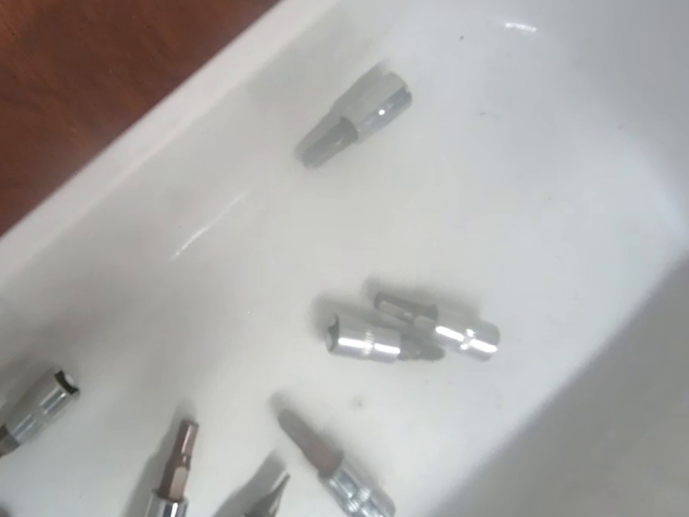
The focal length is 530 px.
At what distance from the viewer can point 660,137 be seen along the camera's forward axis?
0.182 metres

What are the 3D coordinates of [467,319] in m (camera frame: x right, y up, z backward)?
(0.034, -0.016, -0.166)

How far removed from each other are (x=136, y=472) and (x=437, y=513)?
0.285ft

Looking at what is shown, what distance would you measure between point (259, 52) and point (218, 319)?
0.081m

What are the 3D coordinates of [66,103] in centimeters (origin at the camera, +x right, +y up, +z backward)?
(-7.8, 4.1, -13.4)

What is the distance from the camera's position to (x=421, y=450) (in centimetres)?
16.3

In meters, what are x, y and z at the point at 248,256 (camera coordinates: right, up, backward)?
(-0.028, 0.000, -0.147)

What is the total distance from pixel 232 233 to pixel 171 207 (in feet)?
0.061

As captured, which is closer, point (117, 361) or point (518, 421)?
point (117, 361)

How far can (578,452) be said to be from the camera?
0.557 feet

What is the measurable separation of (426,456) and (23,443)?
0.371 feet

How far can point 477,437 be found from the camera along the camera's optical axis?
6.59 inches

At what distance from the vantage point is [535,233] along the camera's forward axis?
172 millimetres

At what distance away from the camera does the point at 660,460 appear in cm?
16.3

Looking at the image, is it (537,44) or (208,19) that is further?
(537,44)

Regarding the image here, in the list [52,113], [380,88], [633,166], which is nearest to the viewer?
[52,113]

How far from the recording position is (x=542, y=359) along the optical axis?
6.81 inches

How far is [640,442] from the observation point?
0.168 meters

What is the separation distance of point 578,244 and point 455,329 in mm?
45

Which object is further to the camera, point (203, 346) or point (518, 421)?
point (518, 421)

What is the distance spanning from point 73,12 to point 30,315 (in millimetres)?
81

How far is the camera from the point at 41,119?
0.132m

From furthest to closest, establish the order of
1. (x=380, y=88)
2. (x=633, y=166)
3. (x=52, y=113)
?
(x=633, y=166) → (x=380, y=88) → (x=52, y=113)
